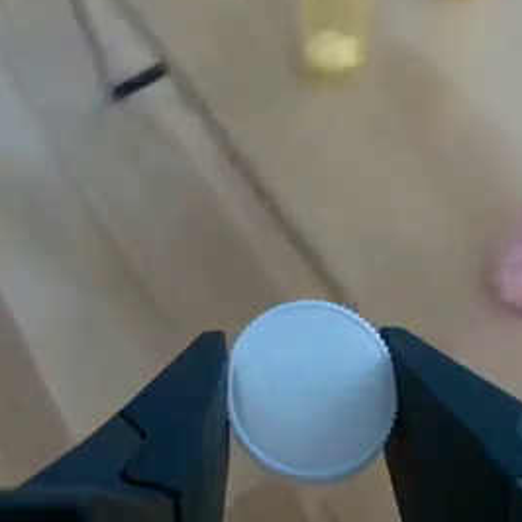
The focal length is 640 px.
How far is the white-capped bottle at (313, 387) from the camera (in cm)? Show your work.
Real span ≈ 2.6 cm
Opposite edges: (313, 301), (313, 481)
Span in pixels = 481 - 301 = 180 px
Depth = focal length · real span / span in pixels = 640 · 2.6 / 180 = 9.2 cm
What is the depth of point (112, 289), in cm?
35.8
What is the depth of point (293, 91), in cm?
22.7
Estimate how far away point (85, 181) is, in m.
0.39
